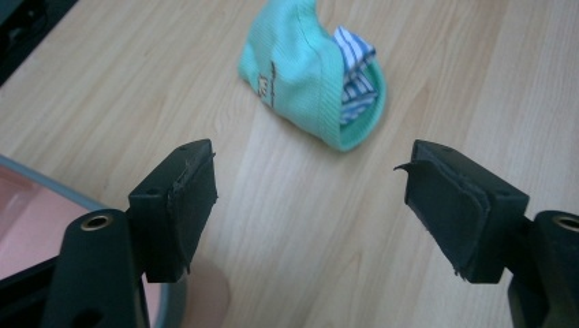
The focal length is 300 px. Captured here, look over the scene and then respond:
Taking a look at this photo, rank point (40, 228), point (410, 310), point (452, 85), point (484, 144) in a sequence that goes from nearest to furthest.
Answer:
point (410, 310), point (484, 144), point (452, 85), point (40, 228)

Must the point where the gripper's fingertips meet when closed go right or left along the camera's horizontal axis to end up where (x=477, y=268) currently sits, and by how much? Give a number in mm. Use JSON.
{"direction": "right", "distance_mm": 39}

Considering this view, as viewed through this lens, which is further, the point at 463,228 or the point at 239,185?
the point at 239,185

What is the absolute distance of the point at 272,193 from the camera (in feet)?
0.767

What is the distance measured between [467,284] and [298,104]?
0.530 ft

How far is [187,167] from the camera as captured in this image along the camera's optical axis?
8.5cm

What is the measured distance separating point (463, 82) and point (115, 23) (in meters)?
0.401

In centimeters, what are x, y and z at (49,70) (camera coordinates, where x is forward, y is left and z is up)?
(36.4, 29.7, 11.6)

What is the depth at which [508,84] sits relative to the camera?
225 millimetres

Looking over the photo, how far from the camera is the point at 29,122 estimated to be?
0.333 metres

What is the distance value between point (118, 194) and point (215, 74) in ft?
0.480

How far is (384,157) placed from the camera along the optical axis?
22.4 cm

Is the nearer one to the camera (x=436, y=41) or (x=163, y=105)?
(x=436, y=41)

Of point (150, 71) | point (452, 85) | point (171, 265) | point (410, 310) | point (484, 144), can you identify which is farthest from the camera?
point (150, 71)

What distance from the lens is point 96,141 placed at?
29.9 centimetres

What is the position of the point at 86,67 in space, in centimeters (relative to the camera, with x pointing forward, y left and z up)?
(35.0, 24.2, 11.5)

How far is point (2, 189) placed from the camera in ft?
0.899

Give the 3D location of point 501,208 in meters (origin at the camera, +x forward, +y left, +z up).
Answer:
(0.070, -0.050, -0.010)

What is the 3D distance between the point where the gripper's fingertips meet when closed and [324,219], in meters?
0.109

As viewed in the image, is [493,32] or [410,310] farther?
[493,32]

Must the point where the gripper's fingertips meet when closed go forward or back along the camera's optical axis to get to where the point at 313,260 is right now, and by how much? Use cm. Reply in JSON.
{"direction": "forward", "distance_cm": 9.3}

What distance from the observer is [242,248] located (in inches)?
8.73

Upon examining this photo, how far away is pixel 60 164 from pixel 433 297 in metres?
0.350

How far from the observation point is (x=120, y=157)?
28.4cm

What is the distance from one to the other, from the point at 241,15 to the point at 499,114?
0.267 meters

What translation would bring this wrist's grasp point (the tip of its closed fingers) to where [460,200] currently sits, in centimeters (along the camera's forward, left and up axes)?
(-3.4, -3.6, -0.2)
